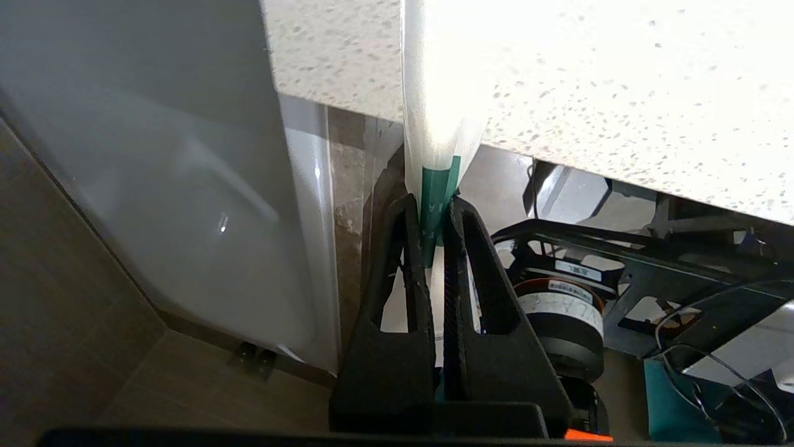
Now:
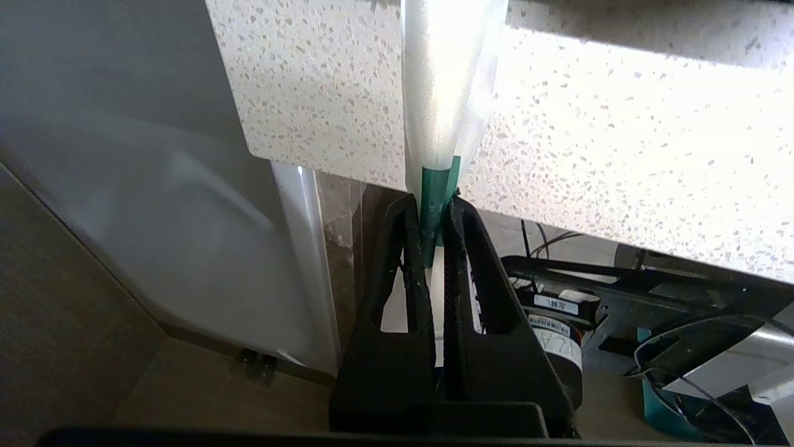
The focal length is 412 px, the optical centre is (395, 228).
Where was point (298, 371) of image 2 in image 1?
[296, 368]
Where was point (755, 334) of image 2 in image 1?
[787, 306]
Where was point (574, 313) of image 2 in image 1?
[597, 279]
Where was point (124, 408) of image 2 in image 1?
[118, 399]
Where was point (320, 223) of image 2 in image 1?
[330, 204]
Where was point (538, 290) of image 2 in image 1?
[560, 257]
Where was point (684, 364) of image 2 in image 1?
[710, 341]
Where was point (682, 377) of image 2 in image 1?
[711, 355]
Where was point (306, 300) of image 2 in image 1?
[310, 289]
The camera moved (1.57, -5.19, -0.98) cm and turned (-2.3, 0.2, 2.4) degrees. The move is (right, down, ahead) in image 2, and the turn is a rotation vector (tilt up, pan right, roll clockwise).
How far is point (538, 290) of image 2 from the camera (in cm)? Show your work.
Match in image 1: (560, 257)
Lens distortion: small
With the camera's turn undone = (560, 257) rotated by (2.3, -0.2, -2.4) degrees = (559, 234)
Parallax in y = 234 − 290 = -56 px
Pixels from centre = 234 − 228 = 6 px
Depth = (focal length × move down − pixels from centre × move ahead) / parallax = (412 × (-5.19) − 6 × (-0.98)) / (-56) = (-2138.28 − (-5.88)) / (-56) = -2132.4 / (-56) = 38.1 cm
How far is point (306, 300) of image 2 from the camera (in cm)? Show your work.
Match in image 1: (310, 289)
Lens distortion: small
With the camera's turn undone = (310, 289) rotated by (2.3, -0.2, -2.4) degrees = (311, 276)
Parallax in y = 276 − 300 = -24 px
Pixels from centre = 276 − 228 = 48 px
Depth = (focal length × move down − pixels from centre × move ahead) / parallax = (412 × (-5.19) − 48 × (-0.98)) / (-24) = (-2138.28 − (-47.04)) / (-24) = -2091.24 / (-24) = 87.1 cm
